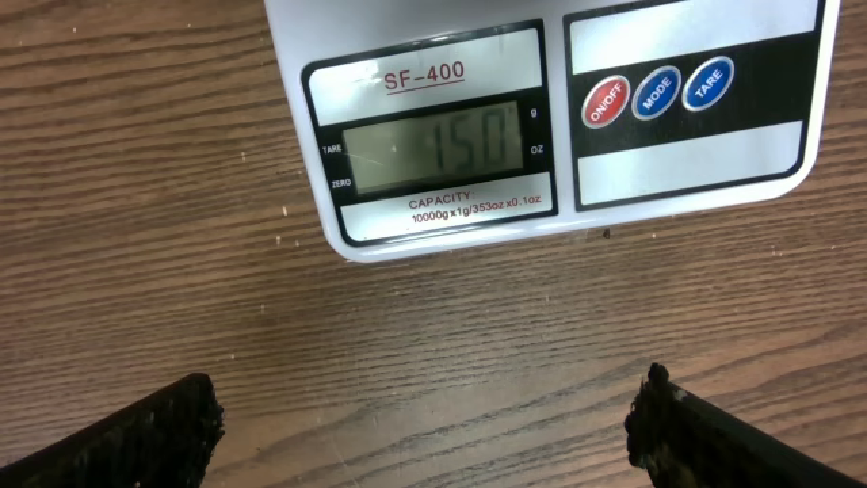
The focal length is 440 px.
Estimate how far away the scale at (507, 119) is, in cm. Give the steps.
True size ≈ 15.3 cm
Edge pixels: (295, 130), (818, 130)
Size in pixels = 818 - 295 = 523 px
Distance from the camera = focal length · true size / size in pixels = 440 · 15.3 / 523 = 12.9 cm
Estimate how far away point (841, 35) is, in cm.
13.6
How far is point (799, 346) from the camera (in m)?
0.162
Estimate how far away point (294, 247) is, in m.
0.158
